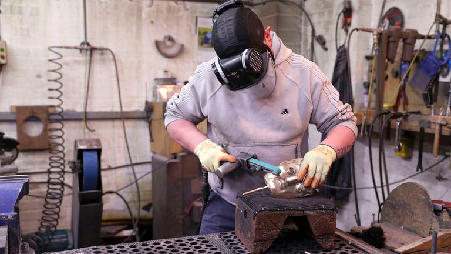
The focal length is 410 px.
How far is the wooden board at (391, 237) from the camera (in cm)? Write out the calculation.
Edge pixels: (350, 228), (422, 237)
Real size across the line of sight ~ 29.2 cm
Size in the image = sqrt((422 - 350)**2 + (237 - 228)**2) = 73 px
Distance = focal length * real size / size in the image = 410 * 29.2 / 73 = 164.0 cm
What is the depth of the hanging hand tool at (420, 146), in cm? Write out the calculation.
Edge pixels: (423, 126), (419, 171)
Real size across the line of sight ~ 32.1 cm
Size in the image = sqrt((423 - 419)**2 + (171 - 126)**2) = 45 px
Distance = focal length * real size / size in the image = 410 * 32.1 / 45 = 292.5 cm
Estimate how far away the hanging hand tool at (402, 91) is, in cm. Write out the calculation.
Edge pixels: (406, 62), (402, 110)
Real size across the line of sight ~ 38.6 cm
Size in the image = sqrt((406 - 402)**2 + (110 - 62)**2) = 48 px
Distance = focal length * real size / size in the image = 410 * 38.6 / 48 = 329.7 cm
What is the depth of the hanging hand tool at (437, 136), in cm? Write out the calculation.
Edge pixels: (434, 120), (436, 157)
Real size across the line of sight ~ 24.1 cm
Size in the image = sqrt((436 - 434)**2 + (157 - 120)**2) = 37 px
Distance = focal length * real size / size in the image = 410 * 24.1 / 37 = 267.1 cm
